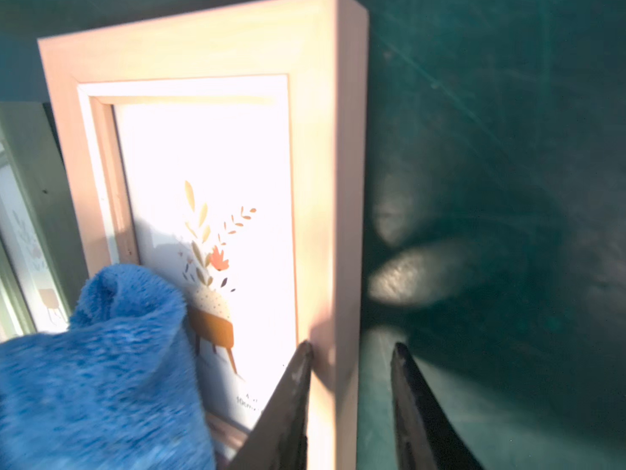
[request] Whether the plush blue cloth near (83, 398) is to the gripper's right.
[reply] no
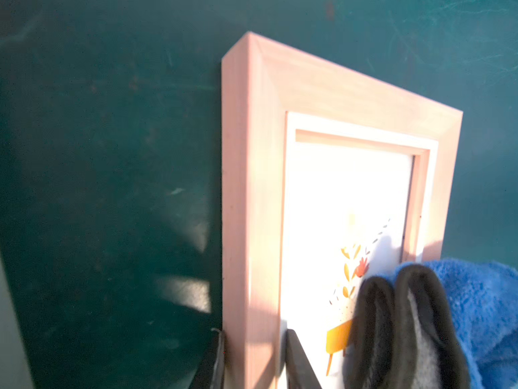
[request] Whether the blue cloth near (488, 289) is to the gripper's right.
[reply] yes
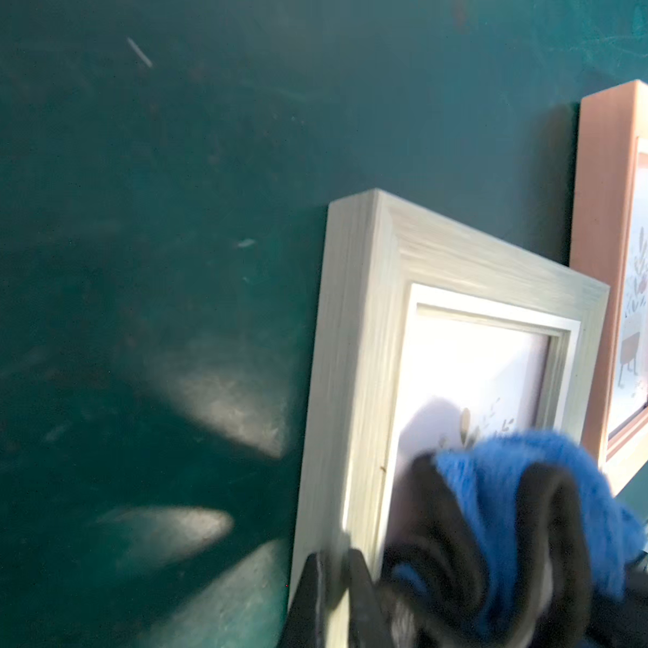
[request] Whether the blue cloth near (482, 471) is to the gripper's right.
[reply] yes
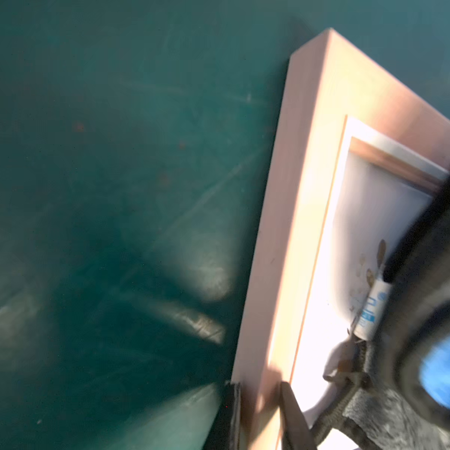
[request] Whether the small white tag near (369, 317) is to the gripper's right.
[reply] yes
